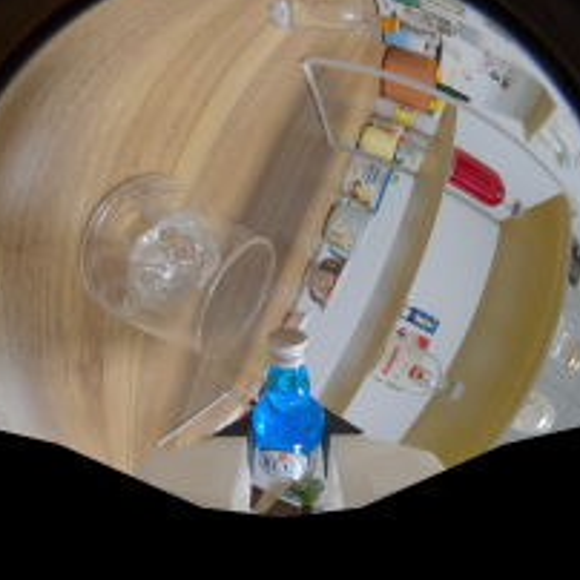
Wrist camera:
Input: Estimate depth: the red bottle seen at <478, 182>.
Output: Approx. 15.4cm
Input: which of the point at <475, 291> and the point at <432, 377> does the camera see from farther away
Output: The point at <475, 291>
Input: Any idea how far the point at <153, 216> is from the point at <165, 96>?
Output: Approx. 7.5cm
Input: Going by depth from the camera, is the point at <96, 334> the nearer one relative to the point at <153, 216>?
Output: Nope
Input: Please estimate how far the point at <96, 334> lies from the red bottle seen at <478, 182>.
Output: Approx. 31.1cm
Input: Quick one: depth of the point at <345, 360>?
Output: Approx. 24.8cm
